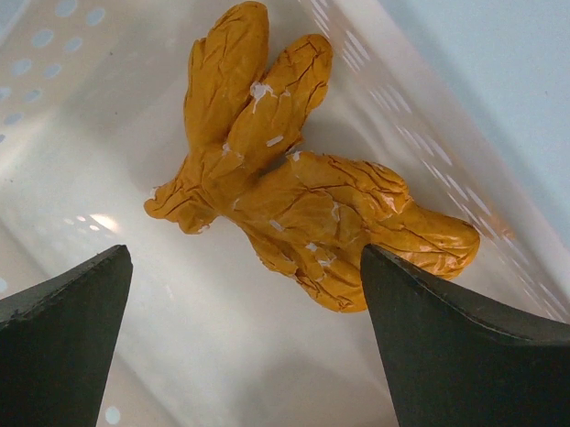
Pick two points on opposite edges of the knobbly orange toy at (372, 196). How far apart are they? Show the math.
Actual size: about 12.5 cm
Edge pixels: (185, 99), (477, 251)
Size in the image = sqrt((477 - 185)^2 + (251 - 99)^2) = 329 px
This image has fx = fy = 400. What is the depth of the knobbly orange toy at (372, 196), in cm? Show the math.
Distance from the camera = focal length * actual size / size in the image = 400 * 12.5 / 329 = 15.2 cm
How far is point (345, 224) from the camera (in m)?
0.145
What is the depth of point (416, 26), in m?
0.145
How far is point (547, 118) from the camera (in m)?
0.142
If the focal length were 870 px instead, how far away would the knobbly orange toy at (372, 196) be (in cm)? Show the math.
Distance from the camera = focal length * actual size / size in the image = 870 * 12.5 / 329 = 33.1 cm
